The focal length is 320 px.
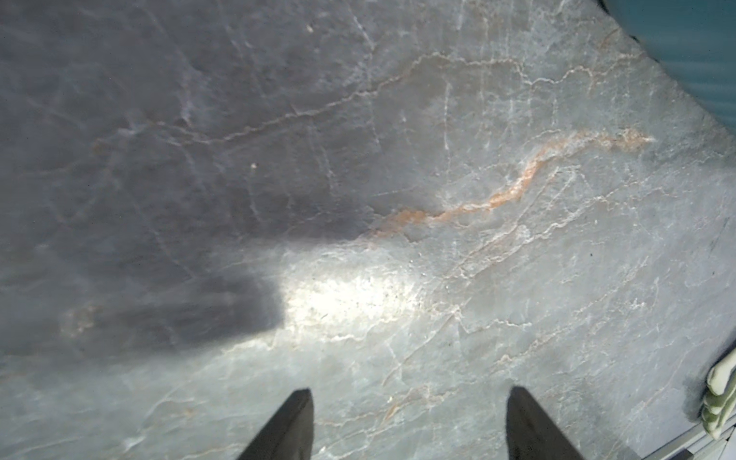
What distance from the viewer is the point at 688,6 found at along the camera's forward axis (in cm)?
9.1

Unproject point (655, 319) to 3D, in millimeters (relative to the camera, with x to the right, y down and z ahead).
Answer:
(230, 67, 240)

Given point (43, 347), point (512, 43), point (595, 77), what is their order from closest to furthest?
1. point (43, 347)
2. point (512, 43)
3. point (595, 77)

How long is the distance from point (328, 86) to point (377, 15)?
25 millimetres

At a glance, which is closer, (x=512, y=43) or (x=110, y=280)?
(x=110, y=280)

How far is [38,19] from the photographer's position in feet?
0.24

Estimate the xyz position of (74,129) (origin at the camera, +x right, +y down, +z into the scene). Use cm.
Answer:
(-6.7, -2.2, 8.2)

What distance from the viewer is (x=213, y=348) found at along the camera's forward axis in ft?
0.36

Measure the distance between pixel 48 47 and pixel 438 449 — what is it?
20.9 centimetres

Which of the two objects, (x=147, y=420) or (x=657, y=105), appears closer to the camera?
(x=147, y=420)

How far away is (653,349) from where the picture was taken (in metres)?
0.26

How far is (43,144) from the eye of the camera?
8.1 centimetres

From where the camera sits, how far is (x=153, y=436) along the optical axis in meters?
0.11

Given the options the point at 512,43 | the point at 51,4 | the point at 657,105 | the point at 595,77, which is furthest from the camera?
the point at 657,105

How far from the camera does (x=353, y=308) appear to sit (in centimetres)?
12.6

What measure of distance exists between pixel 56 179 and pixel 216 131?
0.117 feet

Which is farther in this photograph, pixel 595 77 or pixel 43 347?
pixel 595 77

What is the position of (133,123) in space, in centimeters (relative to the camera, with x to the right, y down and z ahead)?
(-5.7, -2.4, 8.5)

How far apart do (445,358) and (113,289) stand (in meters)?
0.13

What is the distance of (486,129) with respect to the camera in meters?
0.12

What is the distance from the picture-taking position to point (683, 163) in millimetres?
187

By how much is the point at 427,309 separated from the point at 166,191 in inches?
4.04

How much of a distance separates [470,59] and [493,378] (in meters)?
0.15
